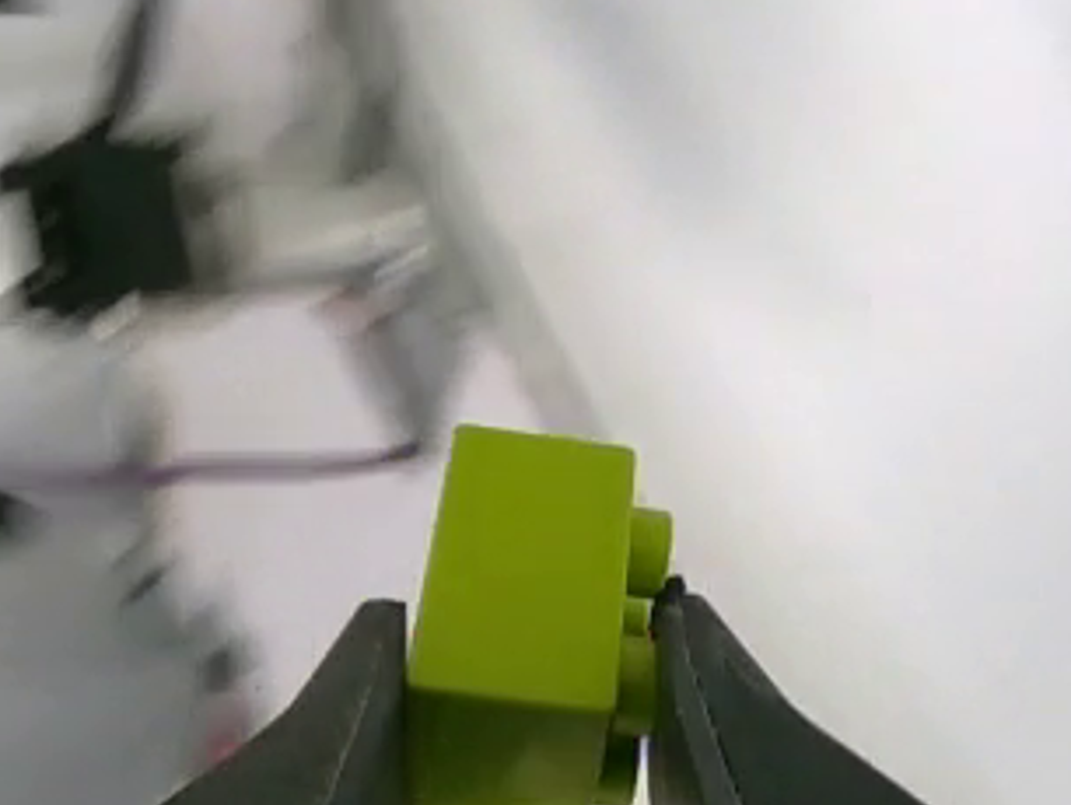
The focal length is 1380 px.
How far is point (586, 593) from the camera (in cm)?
12.6
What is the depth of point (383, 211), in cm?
60.8
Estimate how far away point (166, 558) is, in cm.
114.1
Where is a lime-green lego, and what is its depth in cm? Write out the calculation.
Location: (530, 712)
Opposite edges: (413, 627), (656, 660)
Apparent size = sqrt((656 - 413)**2 + (660 - 627)**2) = 245 px
Real size ~ 2.2 cm
Distance = focal length * real size / apparent size = 1380 * 2.2 / 245 = 12.4 cm
